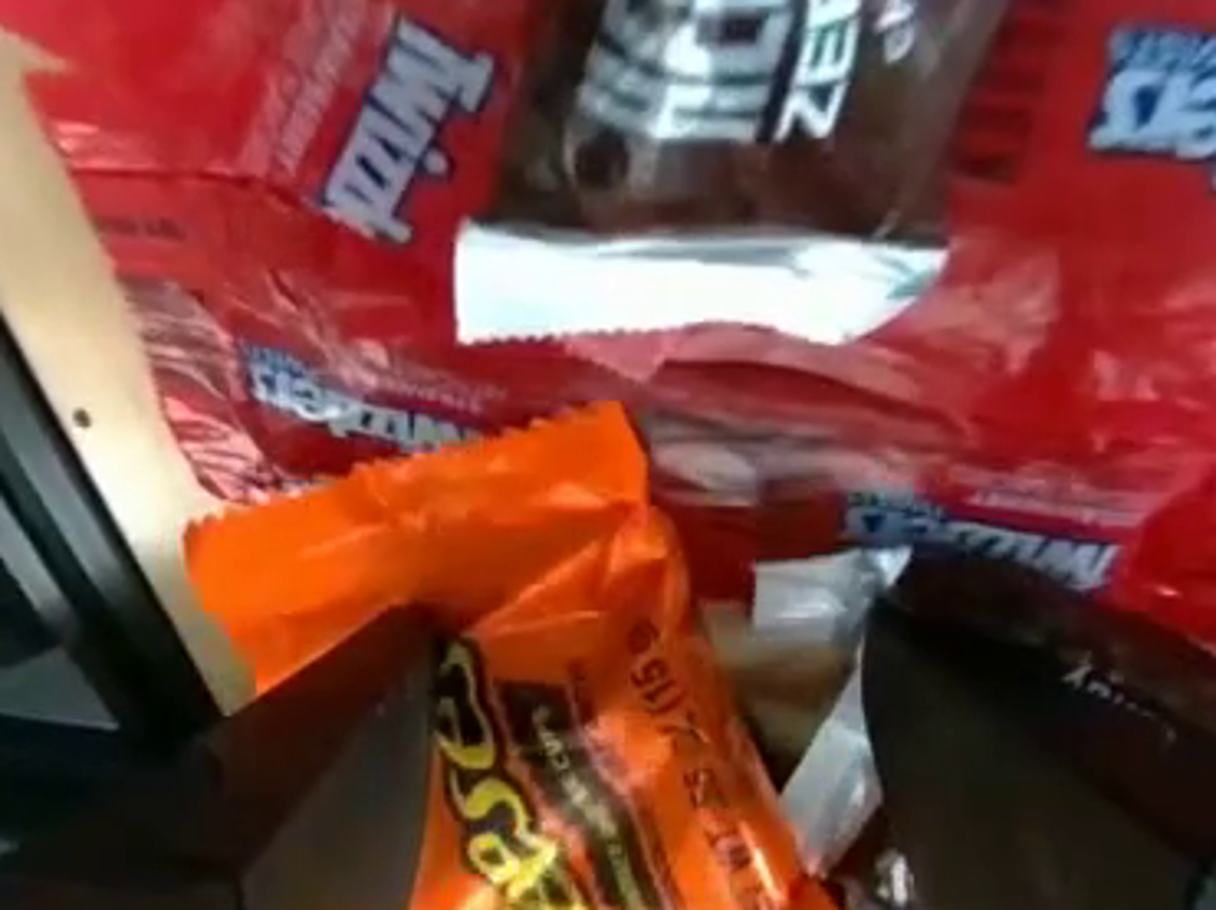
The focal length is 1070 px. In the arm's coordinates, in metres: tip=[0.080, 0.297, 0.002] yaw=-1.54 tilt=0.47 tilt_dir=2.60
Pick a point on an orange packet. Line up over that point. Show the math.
Orange packet: pixel (580, 763)
Going straight down, the gripper lands at: (670, 647)
Gap right in the picture ≈ -0.006 m
Gap up in the picture ≈ 0.001 m
Picture right, in the arm's axes = (cos(yaw), sin(yaw)) = (cos(-1.54), sin(-1.54)) = (0.031, -1.000)
Picture up, in the arm's axes = (-sin(yaw), cos(yaw)) = (1.000, 0.031)
Move = gap right · picture right + gap up · picture up = -0.006 · (0.031, -1.000) + 0.001 · (1.000, 0.031) = (0.001, 0.006) m
New position = tip + move = (0.080, 0.297) + (0.001, 0.006) = (0.081, 0.303) m
Distance to move = √(0.001² + 0.006²) = 0.006 m
Lined up before the move (within 0.02 m)? 0.006 < 0.02, so yes
